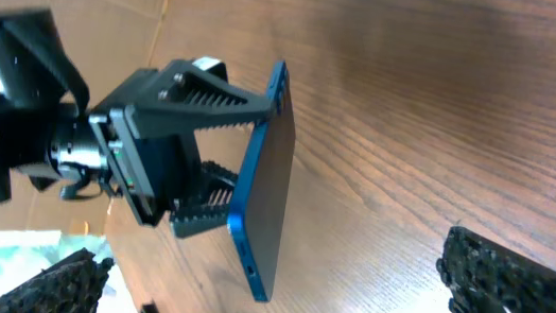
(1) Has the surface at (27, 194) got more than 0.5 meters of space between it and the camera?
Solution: Yes
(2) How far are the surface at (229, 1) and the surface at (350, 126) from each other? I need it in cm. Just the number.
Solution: 35.3
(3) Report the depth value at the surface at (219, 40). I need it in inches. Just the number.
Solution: 23.2
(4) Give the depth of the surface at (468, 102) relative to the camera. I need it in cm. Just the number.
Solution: 28.9
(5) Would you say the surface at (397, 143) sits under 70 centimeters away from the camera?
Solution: Yes
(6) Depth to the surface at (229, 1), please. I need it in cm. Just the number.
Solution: 57.8
